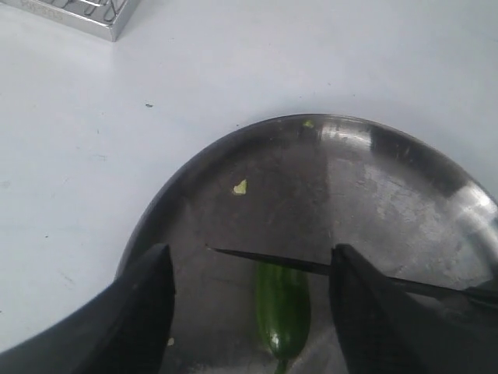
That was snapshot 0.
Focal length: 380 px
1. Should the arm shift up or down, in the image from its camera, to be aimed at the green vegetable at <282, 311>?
down
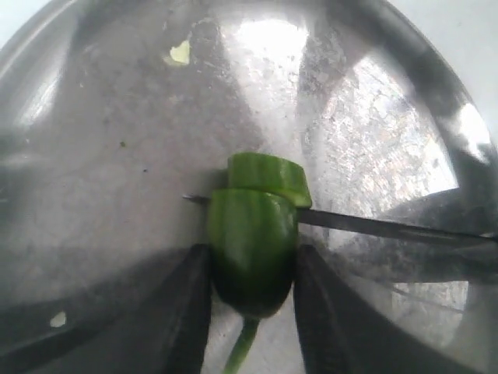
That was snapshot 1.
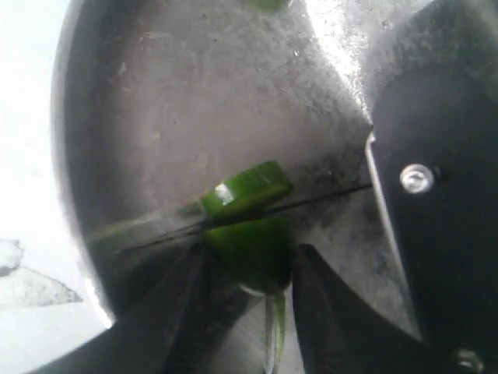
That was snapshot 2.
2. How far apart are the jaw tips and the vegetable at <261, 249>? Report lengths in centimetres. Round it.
1 centimeter
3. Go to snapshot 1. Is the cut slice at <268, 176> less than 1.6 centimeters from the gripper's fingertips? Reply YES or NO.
NO
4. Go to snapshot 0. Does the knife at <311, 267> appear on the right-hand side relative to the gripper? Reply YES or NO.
YES
